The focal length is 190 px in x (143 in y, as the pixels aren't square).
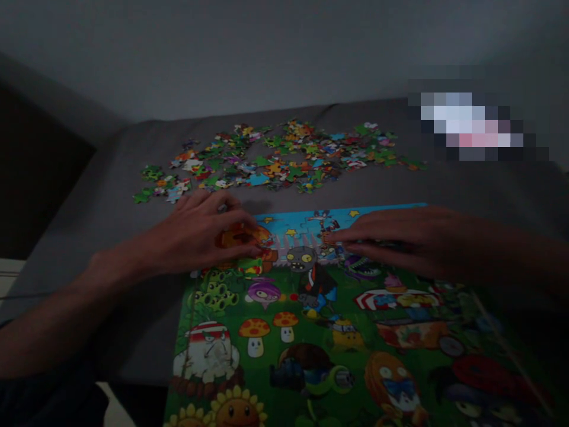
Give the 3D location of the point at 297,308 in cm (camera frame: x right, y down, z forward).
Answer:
(1.2, 12.6, 19.2)

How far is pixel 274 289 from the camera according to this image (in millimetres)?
201

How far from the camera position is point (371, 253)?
174mm

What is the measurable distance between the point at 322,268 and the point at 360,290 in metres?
0.044

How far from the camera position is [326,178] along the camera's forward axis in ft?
0.936

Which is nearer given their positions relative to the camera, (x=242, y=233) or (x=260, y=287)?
(x=260, y=287)

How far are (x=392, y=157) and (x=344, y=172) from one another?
2.95 inches

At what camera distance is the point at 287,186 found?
279 millimetres

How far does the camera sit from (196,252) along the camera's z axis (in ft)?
0.557

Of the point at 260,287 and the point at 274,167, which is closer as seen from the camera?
the point at 260,287

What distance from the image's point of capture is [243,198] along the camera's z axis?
0.893ft

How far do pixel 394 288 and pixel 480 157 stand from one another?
10.86 inches

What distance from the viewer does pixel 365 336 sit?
7.09 inches

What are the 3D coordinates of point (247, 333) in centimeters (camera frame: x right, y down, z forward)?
(-3.6, 15.4, 17.9)

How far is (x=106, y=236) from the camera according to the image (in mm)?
206

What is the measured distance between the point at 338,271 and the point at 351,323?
0.060m

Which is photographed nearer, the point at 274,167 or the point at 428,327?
the point at 428,327

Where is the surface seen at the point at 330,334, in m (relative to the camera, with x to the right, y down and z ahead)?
(0.042, 0.148, 0.180)

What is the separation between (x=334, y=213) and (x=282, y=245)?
87mm

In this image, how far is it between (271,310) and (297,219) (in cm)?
13.7

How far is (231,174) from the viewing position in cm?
29.0
